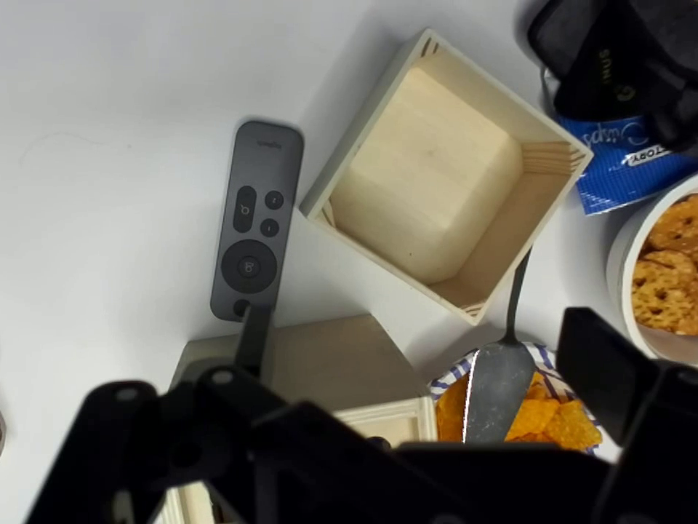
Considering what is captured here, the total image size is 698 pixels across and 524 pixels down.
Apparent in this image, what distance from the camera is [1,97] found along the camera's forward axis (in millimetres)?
328

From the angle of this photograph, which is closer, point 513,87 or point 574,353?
point 574,353

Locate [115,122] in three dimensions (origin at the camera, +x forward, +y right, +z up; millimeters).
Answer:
(343, -154, 92)

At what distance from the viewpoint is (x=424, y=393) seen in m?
0.27

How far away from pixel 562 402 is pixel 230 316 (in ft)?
0.84

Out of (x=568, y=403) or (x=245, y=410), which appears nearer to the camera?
(x=245, y=410)

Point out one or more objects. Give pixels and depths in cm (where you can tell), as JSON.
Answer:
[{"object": "spatula", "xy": [498, 386], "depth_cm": 38.8}, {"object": "cracker bowl", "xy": [632, 291]}, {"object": "remote", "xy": [259, 211], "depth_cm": 36.7}]

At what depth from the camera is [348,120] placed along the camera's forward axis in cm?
37.0

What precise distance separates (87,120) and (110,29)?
2.33 inches

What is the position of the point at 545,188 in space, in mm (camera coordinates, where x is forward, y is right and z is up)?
(364, 130, 48)

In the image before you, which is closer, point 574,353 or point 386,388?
point 574,353

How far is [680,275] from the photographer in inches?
15.61

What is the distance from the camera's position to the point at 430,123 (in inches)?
14.92

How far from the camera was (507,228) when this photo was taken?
37.9 centimetres

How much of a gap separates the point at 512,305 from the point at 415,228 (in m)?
0.09

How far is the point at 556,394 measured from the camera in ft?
1.36

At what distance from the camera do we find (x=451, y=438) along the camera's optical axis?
399mm

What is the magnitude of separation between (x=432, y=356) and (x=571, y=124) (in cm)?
19.5
